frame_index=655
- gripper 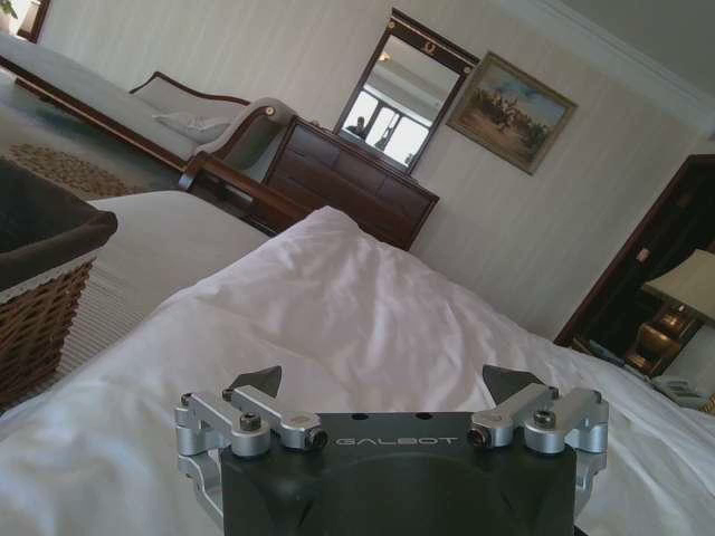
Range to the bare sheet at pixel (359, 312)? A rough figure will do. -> Somewhere near 79 centimetres.
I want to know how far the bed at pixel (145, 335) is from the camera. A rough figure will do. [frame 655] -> It's roughly 37 centimetres from the lens.
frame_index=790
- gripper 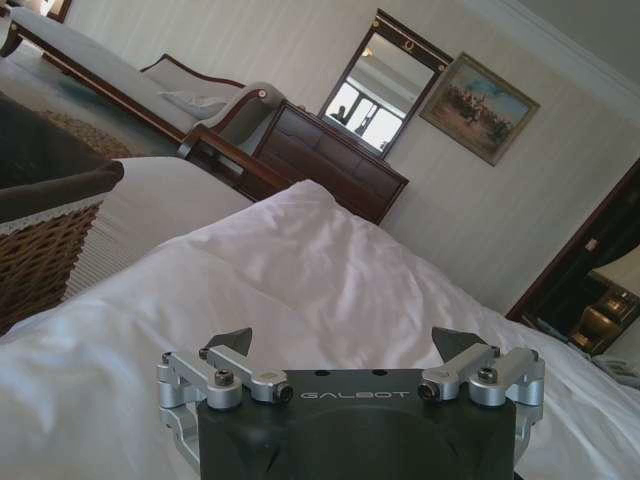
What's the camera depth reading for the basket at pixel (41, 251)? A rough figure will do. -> The depth is 42 centimetres.
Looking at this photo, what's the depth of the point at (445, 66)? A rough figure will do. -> Its depth is about 323 centimetres.
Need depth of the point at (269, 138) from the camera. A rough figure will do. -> It's 304 centimetres away.
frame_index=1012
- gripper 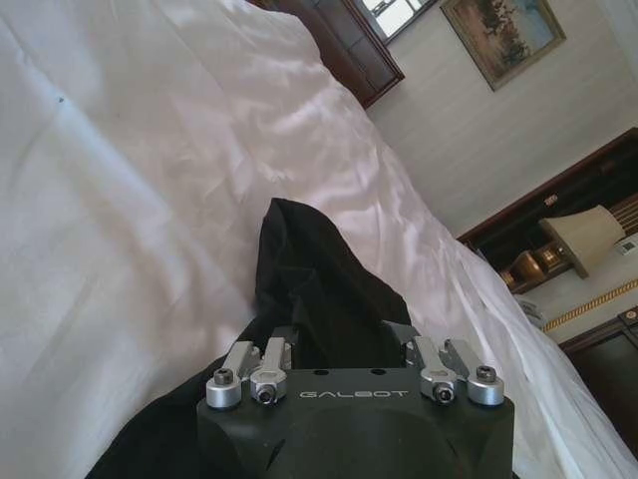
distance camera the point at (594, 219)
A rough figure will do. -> I'd estimate 226 centimetres.
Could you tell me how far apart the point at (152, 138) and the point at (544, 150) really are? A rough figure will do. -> Approximately 378 centimetres.
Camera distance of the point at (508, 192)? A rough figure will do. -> Estimated at 353 centimetres.
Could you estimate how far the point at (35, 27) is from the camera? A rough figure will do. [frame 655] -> The depth is 332 centimetres.
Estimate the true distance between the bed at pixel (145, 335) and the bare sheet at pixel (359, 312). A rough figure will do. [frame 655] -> Best guess: 45 centimetres.
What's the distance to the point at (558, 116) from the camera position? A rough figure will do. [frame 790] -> The camera is 328 centimetres from the point at (558, 116).
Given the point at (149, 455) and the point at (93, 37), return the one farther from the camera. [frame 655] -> Farther: the point at (93, 37)
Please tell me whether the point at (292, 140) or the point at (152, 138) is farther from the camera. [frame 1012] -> The point at (292, 140), by depth.
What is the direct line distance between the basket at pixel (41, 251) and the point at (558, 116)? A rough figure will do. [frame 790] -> It comes to 381 centimetres.
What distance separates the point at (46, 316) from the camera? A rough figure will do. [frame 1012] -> That's 14 centimetres.
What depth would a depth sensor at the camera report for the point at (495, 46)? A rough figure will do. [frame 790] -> 320 centimetres from the camera.
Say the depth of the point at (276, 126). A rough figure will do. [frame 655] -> Approximately 309 centimetres.
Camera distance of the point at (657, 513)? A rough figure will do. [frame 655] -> The camera is 71 centimetres from the point at (657, 513).
